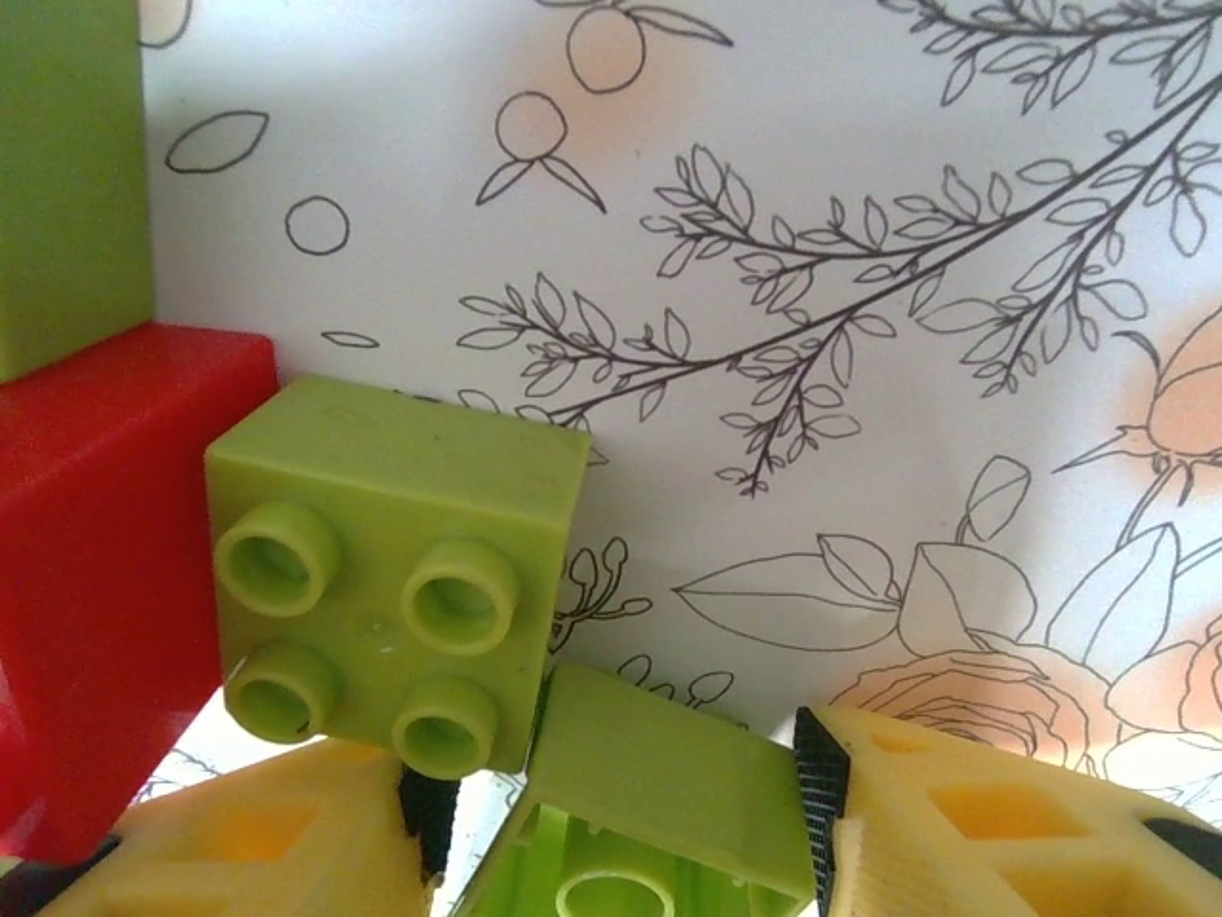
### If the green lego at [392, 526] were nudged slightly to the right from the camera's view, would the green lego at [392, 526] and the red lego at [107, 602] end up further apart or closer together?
Further apart.

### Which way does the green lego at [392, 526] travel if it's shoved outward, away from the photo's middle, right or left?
Left.

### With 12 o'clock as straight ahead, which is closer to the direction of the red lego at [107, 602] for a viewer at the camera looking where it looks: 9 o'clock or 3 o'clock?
9 o'clock.

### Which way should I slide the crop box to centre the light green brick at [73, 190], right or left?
Left.

